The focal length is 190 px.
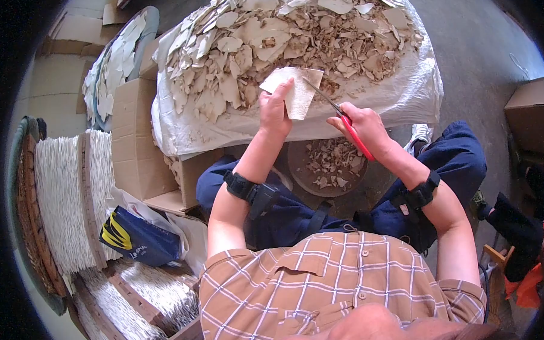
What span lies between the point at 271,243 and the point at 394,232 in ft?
0.93

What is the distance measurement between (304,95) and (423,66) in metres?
0.34

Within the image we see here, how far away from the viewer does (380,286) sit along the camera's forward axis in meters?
0.18

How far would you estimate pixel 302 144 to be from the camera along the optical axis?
0.71 meters

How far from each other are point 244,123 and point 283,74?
8.02 inches

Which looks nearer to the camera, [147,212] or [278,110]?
[278,110]

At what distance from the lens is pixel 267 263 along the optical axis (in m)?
0.28

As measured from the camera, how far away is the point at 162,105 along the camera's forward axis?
58.7cm

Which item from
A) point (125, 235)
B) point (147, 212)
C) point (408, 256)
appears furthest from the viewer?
point (147, 212)

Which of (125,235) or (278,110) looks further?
(125,235)

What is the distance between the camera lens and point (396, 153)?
253 millimetres

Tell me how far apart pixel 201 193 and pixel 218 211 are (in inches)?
3.12

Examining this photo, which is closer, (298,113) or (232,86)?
(298,113)

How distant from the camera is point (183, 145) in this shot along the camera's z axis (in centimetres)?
57.7

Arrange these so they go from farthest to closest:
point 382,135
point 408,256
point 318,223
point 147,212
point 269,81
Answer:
point 147,212 > point 318,223 > point 269,81 > point 382,135 > point 408,256

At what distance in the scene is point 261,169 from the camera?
0.32 metres

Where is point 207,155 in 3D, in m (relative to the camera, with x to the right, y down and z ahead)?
(-0.343, -0.082, 0.945)

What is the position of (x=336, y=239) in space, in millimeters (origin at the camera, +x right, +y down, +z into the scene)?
(104, 113, 274)

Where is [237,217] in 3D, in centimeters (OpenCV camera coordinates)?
(-6.4, 8.7, 32.7)

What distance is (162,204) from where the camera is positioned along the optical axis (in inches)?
27.80

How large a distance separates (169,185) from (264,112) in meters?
0.83

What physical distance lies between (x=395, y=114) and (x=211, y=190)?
0.45 m

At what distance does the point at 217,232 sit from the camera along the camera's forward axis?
1.011ft
